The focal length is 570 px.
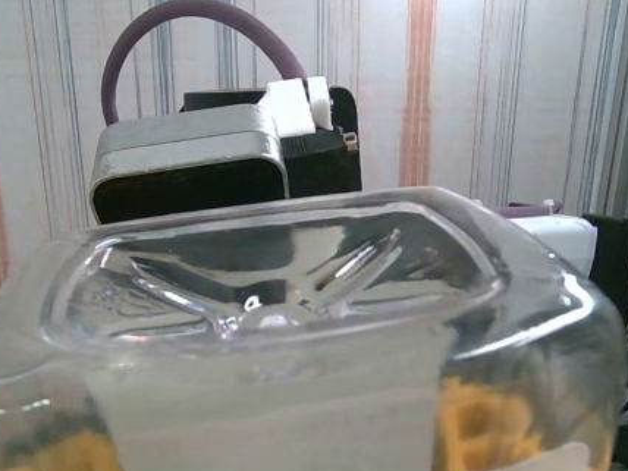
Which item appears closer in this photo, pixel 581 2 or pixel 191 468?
pixel 191 468

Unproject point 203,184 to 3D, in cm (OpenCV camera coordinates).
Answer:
(-2.5, -1.1, 13.0)

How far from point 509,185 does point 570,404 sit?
0.726m

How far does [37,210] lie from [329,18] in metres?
0.420

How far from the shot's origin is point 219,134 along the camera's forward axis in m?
0.132

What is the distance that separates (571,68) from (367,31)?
253 mm

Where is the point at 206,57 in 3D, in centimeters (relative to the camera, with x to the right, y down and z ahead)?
(-12.6, -20.6, 67.7)

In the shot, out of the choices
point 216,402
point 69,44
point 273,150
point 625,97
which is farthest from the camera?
point 625,97

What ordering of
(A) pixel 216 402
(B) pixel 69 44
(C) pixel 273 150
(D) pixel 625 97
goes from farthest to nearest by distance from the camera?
(D) pixel 625 97 > (B) pixel 69 44 > (C) pixel 273 150 > (A) pixel 216 402

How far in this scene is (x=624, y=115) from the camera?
28.37 inches

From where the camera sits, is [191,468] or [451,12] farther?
[451,12]

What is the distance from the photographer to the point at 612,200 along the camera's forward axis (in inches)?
29.62

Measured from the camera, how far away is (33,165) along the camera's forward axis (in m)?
0.686

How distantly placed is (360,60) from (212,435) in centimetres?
68.5

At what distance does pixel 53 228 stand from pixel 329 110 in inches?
22.63

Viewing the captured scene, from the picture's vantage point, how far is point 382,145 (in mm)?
714

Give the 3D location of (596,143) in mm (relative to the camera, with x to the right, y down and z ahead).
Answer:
(354, -115, 732)

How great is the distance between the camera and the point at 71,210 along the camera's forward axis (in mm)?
701

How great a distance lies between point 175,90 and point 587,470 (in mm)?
683

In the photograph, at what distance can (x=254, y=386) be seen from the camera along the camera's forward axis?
0.150 feet

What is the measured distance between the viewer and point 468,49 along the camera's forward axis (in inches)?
27.43

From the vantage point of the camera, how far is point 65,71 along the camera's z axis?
2.189 ft

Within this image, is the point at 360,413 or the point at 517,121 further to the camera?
the point at 517,121
